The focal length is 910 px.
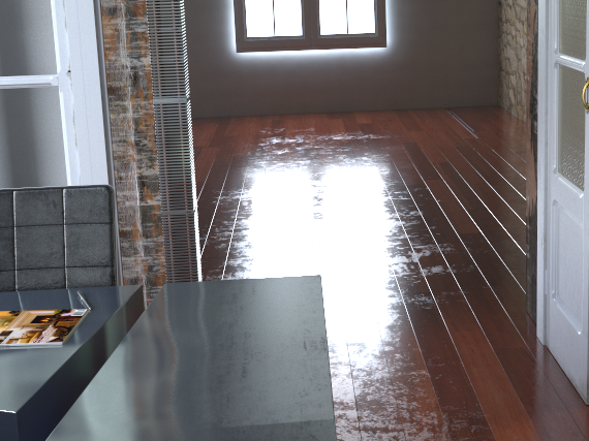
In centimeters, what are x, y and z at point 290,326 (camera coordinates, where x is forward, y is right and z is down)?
(226, -1, 26)

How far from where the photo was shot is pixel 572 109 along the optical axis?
3.13 meters

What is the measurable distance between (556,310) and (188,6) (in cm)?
687

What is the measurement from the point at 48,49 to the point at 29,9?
158mm

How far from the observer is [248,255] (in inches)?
198

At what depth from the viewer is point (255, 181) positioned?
6754 mm

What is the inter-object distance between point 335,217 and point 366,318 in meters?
1.69

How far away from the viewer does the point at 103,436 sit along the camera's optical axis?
180cm

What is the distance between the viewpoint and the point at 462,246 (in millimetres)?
4980

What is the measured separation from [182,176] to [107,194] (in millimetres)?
565

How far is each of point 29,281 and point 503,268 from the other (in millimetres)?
2616

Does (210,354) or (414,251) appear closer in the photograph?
(210,354)

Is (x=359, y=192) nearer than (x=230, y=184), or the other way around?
(x=359, y=192)

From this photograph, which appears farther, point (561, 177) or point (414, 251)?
point (414, 251)

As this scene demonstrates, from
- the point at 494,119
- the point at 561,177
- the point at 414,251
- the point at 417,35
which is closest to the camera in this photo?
the point at 561,177

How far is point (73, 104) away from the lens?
3.19 m

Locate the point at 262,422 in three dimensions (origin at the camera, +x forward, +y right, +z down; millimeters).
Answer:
(1809, -58, 386)

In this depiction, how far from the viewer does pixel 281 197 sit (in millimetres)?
6235

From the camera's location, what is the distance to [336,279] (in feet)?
15.0

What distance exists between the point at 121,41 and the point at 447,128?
5.76 meters

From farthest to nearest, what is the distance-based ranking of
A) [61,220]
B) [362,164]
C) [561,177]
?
1. [362,164]
2. [561,177]
3. [61,220]

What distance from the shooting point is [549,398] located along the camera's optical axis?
3237 millimetres

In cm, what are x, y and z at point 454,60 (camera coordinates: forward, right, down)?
(964, 171, -172)
